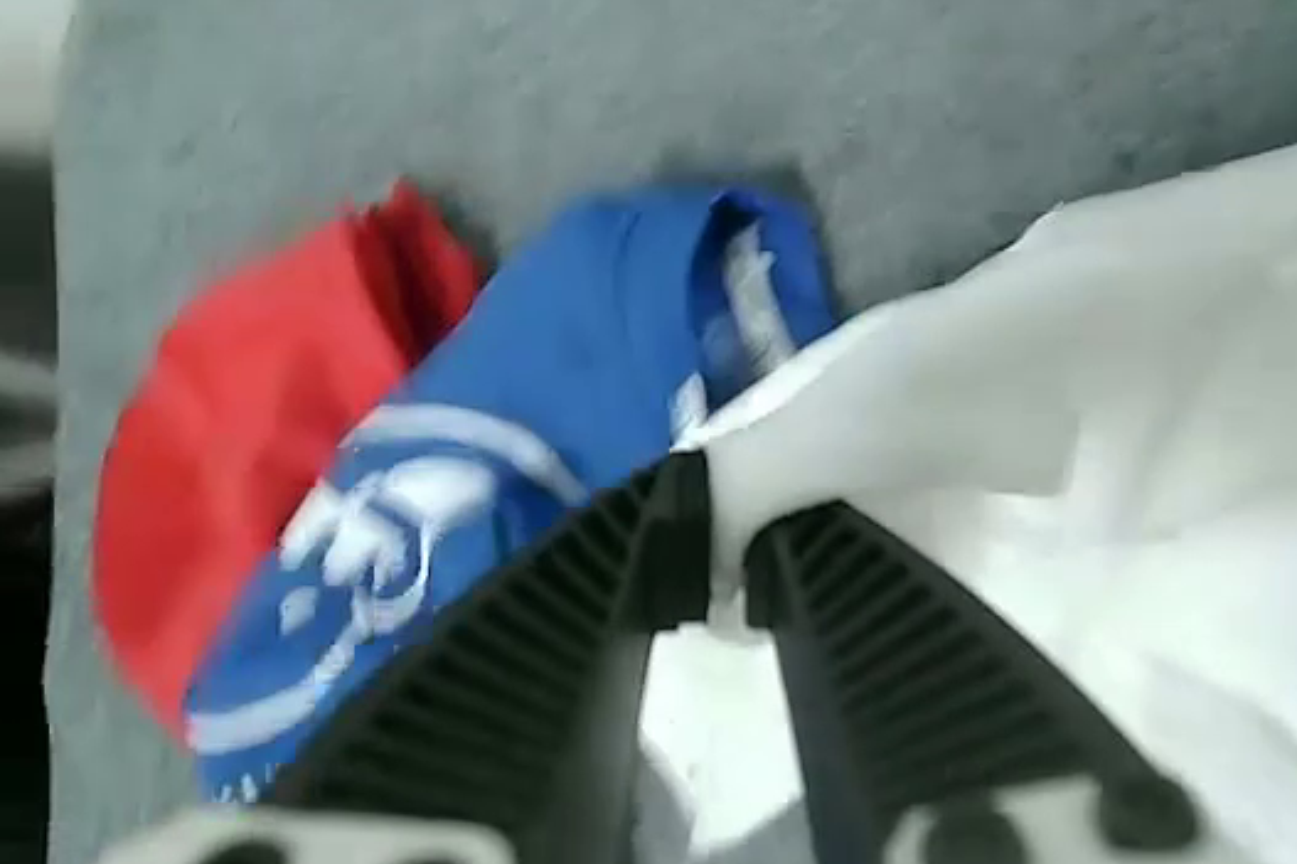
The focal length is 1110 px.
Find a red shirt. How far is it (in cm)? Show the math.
Position in the image: (237, 414)
Edge pixels: (106, 635), (407, 182)
Size in pixels = √((407 − 106)² + (635 − 182)²) = 544 px
Physical size ≈ 17.0 cm
Depth = focal length × physical size / size in pixels = 1110 × 17.0 / 544 = 34.7 cm
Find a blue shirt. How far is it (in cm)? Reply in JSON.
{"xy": [569, 414], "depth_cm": 30.5}
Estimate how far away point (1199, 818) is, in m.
0.07
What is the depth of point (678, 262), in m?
0.30
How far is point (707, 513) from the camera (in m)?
0.12
